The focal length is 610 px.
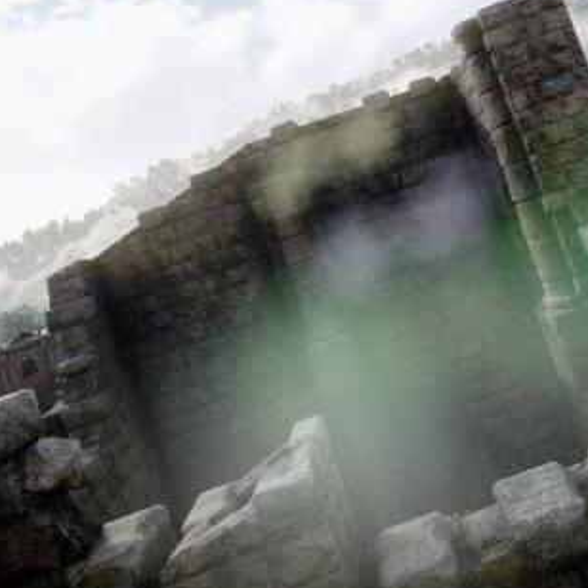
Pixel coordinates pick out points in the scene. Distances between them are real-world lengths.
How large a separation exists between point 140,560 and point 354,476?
32.2 feet

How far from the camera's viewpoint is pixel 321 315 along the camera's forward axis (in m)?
14.0

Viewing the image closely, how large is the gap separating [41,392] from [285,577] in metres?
37.8

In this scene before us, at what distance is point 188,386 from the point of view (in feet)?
50.0

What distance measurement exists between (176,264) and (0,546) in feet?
31.3

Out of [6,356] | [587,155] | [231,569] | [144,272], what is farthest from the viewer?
[6,356]

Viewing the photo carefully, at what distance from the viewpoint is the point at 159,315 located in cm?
1503

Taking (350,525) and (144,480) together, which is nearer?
(350,525)

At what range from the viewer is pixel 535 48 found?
27.9ft

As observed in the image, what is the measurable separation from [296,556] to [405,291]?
9.89m

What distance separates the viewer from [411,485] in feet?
49.4

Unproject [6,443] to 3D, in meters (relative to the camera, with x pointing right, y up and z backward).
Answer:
(-2.35, -1.19, -5.65)

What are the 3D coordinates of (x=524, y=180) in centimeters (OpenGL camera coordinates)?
(362, 177, -915)

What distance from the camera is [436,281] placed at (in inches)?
559

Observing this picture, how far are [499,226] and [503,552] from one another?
31.0 ft

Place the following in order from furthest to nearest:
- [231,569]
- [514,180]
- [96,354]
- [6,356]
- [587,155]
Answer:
[6,356]
[96,354]
[514,180]
[587,155]
[231,569]

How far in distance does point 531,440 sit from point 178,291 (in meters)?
8.95

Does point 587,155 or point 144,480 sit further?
point 144,480

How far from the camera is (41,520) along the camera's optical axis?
18.4 feet

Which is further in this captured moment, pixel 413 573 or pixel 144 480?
pixel 144 480

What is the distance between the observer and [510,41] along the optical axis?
8501 mm

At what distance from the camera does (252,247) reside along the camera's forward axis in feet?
47.8

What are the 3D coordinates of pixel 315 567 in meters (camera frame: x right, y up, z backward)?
(0.19, -2.01, -5.00)
